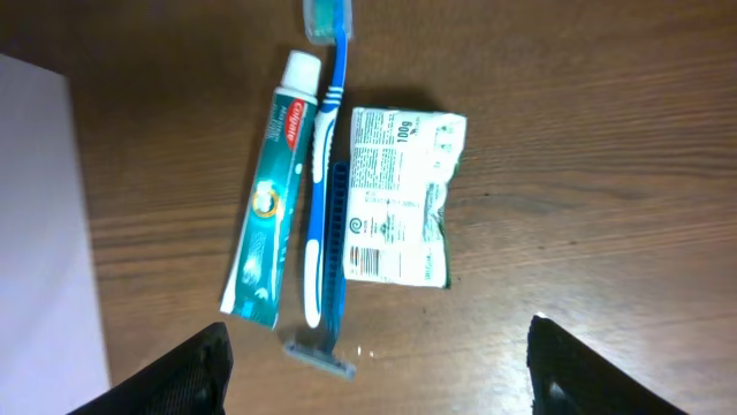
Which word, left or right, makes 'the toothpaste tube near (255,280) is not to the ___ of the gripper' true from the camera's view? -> right
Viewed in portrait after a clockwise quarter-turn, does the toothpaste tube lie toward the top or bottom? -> top
